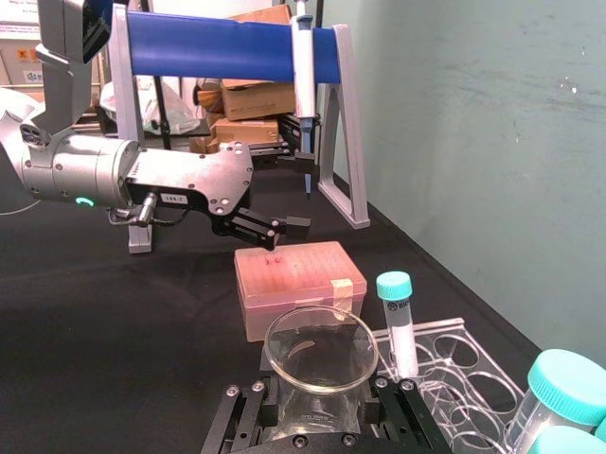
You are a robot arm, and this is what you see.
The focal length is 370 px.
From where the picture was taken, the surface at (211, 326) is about 36cm away.
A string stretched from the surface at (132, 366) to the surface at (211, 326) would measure 8cm.
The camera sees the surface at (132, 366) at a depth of 31cm.
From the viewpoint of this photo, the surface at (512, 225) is 81cm away.
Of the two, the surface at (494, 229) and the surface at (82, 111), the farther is the surface at (494, 229).
